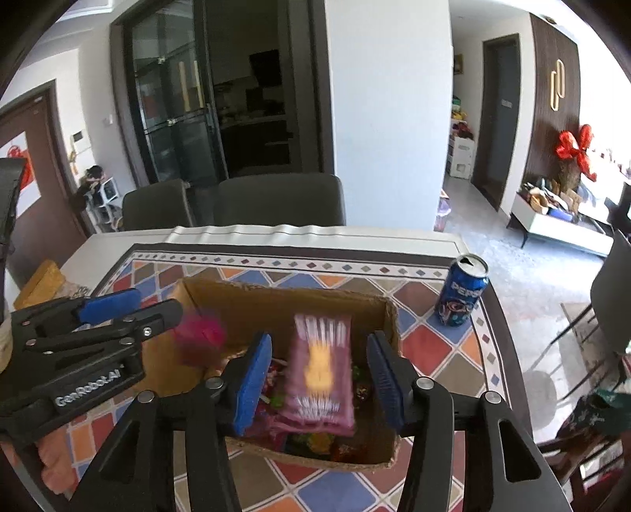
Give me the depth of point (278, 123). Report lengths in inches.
The camera is 105.8 in from point (278, 123).
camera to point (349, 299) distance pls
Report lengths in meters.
The camera is 0.215 m from point (349, 299).
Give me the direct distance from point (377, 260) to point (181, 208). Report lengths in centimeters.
About 67.1 cm.
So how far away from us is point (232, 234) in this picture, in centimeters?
Looks like 58.4 cm.
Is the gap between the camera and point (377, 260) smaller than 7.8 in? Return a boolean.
false
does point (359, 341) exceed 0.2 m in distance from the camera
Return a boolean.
true
